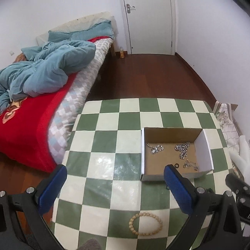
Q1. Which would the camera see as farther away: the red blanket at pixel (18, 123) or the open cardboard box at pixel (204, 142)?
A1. Looks like the red blanket.

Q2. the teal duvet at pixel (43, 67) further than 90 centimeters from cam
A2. No.

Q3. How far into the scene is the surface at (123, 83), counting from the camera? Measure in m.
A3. Its depth is about 1.349 meters.

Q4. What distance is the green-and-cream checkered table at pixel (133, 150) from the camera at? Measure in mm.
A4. The depth is 338 millimeters.

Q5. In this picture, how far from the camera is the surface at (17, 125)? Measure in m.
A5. Roughly 0.380 meters.

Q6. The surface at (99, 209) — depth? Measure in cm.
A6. That's 23.8 centimeters.

